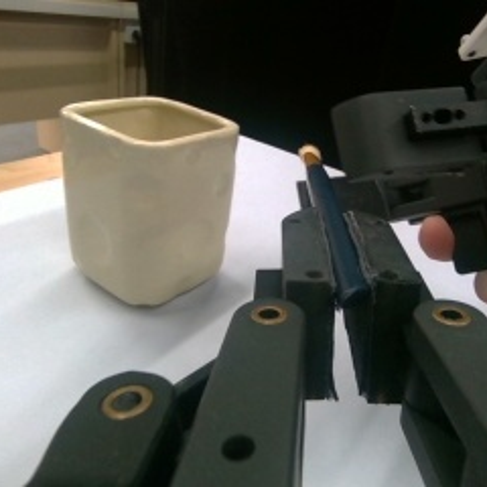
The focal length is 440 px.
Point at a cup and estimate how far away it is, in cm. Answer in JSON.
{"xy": [149, 147], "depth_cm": 21.9}
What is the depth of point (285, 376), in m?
0.060
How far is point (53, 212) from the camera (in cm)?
35.6
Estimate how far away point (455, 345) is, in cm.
6.6
